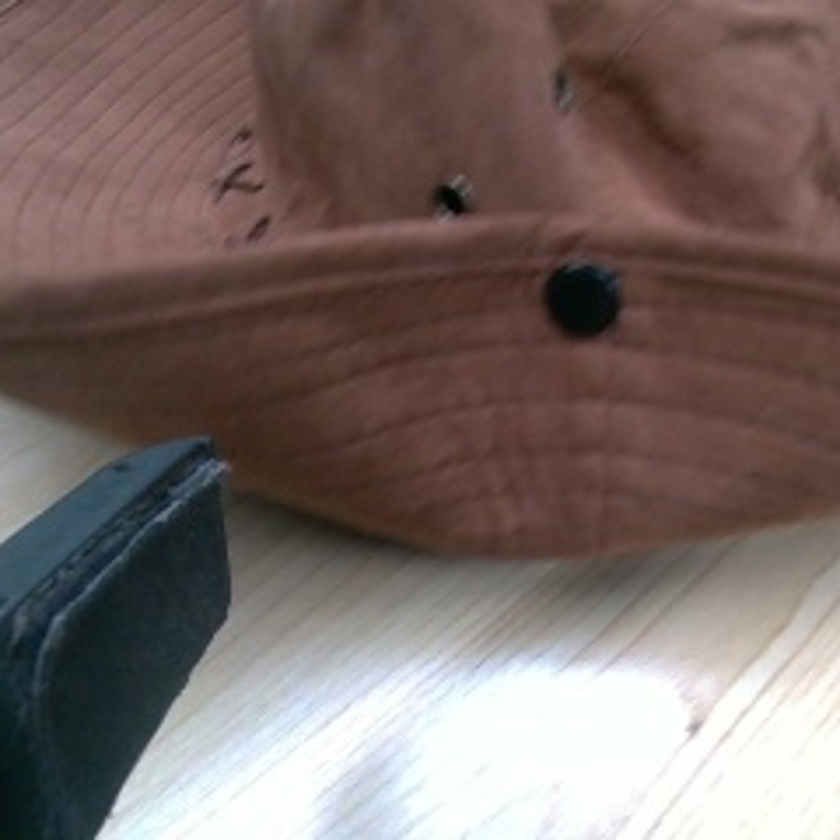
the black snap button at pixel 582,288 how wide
About 1.1 centimetres, judging by the image.
